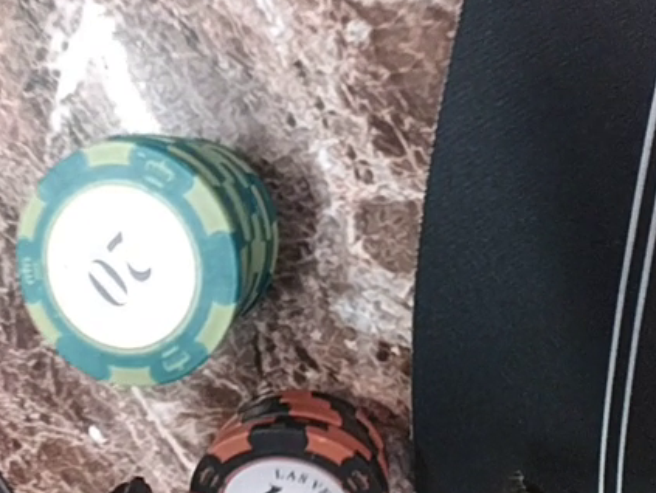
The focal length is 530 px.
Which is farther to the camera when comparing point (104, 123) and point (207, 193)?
point (104, 123)

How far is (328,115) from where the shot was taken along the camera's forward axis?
102mm

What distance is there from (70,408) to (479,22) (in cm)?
12.8

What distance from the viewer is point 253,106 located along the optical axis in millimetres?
102

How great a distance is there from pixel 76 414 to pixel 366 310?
7.7 centimetres

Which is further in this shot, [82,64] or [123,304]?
[82,64]

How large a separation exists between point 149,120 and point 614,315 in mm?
107

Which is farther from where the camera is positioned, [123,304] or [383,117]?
[383,117]

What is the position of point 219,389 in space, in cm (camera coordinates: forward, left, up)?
(11.3, 2.4, -3.2)

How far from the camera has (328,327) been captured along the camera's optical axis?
0.109 meters

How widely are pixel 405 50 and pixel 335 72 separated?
0.57 inches

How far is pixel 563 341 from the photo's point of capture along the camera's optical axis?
104 millimetres

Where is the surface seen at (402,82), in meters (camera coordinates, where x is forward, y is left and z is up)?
(0.099, -0.014, 0.032)

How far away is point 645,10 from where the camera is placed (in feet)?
0.295

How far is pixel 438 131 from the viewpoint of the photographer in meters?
0.098

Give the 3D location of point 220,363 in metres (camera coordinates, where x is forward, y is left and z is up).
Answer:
(0.112, 0.023, -0.025)

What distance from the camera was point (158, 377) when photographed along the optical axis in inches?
3.17

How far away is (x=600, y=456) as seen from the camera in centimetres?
10.8

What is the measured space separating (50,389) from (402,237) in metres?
0.093

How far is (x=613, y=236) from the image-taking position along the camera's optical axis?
0.099 meters

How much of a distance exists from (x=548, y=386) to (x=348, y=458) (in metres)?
0.047
